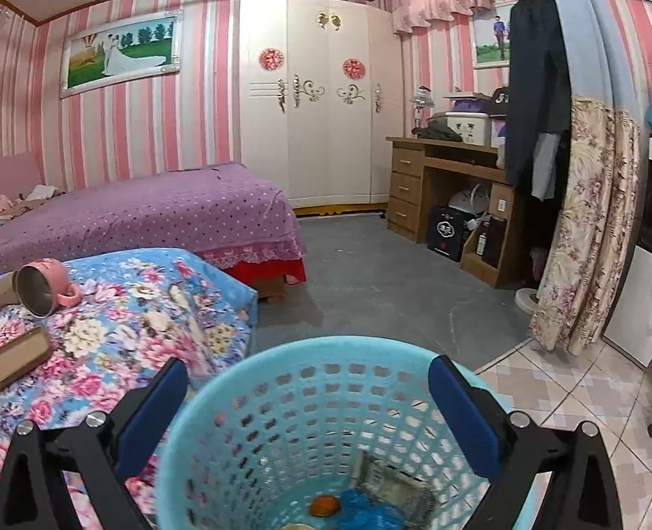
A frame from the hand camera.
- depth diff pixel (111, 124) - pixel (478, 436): 200 cm.
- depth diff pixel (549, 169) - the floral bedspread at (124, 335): 68 cm.
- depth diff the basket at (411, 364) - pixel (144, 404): 17 cm.
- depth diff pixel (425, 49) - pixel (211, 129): -42 cm.
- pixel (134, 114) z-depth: 213 cm.
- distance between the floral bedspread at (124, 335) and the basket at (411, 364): 28 cm.
